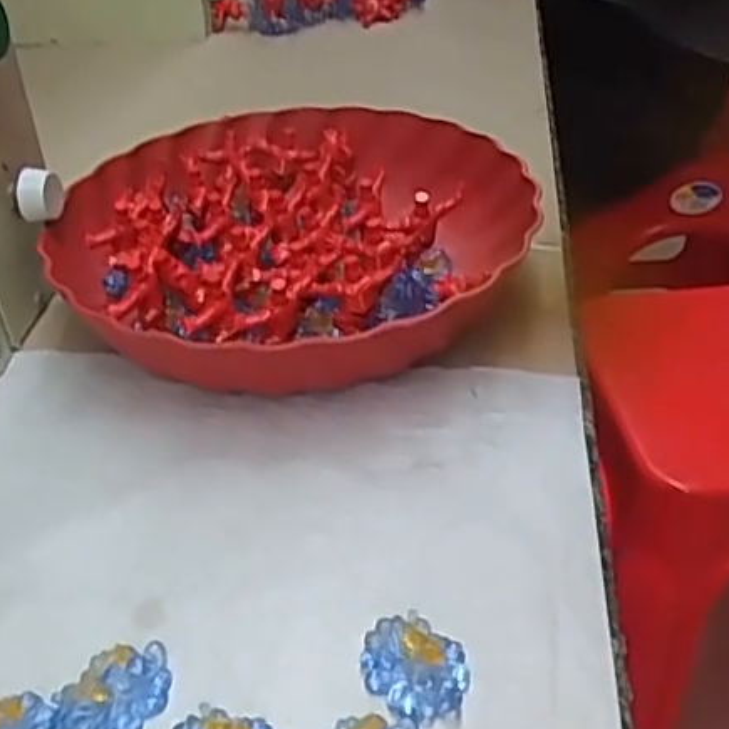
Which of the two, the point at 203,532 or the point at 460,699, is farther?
the point at 203,532

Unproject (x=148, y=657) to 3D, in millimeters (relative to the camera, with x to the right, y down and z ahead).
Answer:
(-72, 97, 310)

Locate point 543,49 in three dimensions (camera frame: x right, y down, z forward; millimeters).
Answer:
(141, -247, 748)

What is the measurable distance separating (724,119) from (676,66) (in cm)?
12.9

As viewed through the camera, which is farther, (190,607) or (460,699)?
(190,607)

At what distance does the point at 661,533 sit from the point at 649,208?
0.54 meters

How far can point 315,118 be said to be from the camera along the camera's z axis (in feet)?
1.79

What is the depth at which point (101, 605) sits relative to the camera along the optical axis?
13.01 inches

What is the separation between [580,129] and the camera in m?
1.21

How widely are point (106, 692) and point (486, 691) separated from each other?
12.1 cm

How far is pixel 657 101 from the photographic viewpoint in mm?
1142

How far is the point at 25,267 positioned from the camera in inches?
18.11

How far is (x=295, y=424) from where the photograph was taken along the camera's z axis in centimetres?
40.5

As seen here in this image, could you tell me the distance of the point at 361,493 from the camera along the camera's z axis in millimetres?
369

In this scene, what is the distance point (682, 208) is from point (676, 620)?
56.5 cm

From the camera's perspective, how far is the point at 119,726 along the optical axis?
29.3 centimetres

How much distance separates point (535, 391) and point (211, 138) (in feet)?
0.79

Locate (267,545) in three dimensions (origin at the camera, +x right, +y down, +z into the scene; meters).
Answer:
(-0.036, 0.067, 0.348)

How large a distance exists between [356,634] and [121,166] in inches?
12.37

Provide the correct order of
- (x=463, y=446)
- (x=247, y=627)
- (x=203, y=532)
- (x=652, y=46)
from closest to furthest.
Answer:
1. (x=247, y=627)
2. (x=203, y=532)
3. (x=463, y=446)
4. (x=652, y=46)

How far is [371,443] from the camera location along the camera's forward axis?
15.51 inches

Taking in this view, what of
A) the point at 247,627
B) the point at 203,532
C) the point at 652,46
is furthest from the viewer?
the point at 652,46
